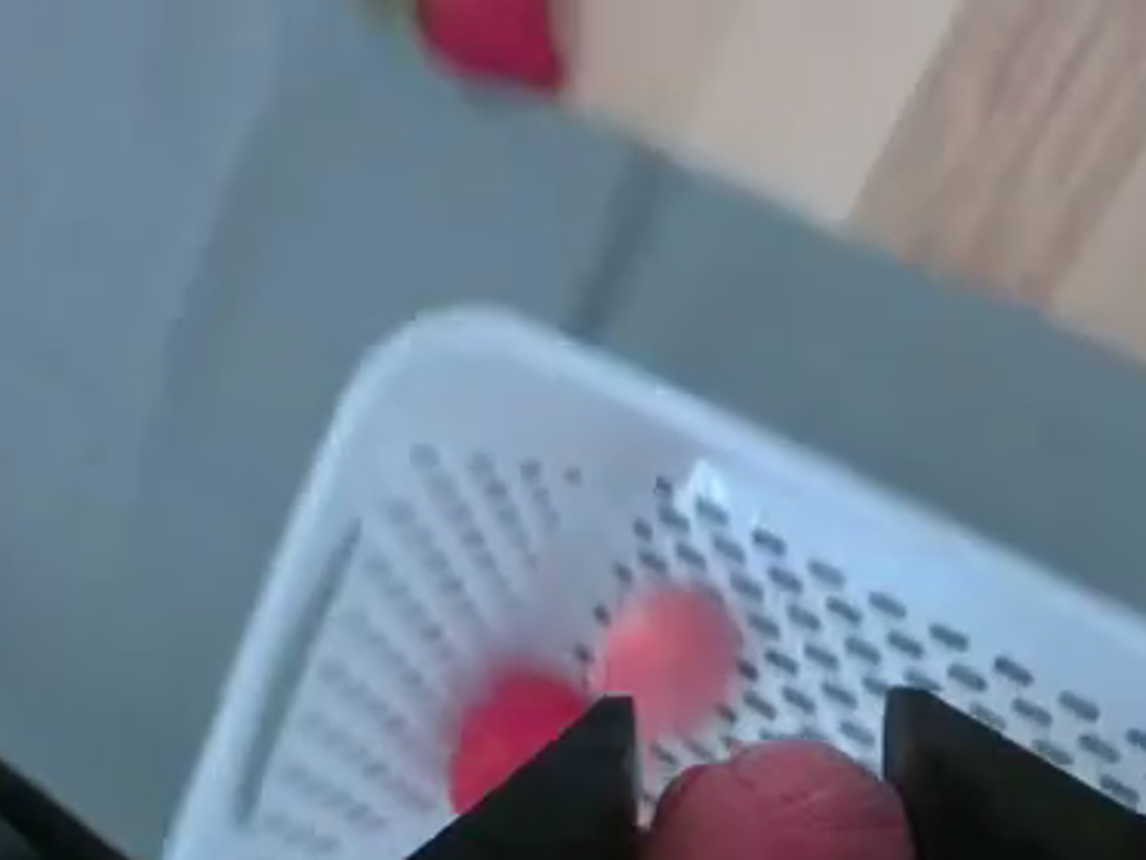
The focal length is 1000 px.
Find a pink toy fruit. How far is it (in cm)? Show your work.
Pixel: (666, 664)
Edges: (622, 606), (717, 707)
Span in pixels = sqrt((717 - 622)^2 + (707 - 606)^2) = 139 px
Actual span: about 3.0 cm
Distance = focal length * actual span / span in pixels = 1000 * 3.0 / 139 = 21.6 cm
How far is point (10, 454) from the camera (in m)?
0.290
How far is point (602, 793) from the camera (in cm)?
8.1
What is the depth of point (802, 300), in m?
0.217
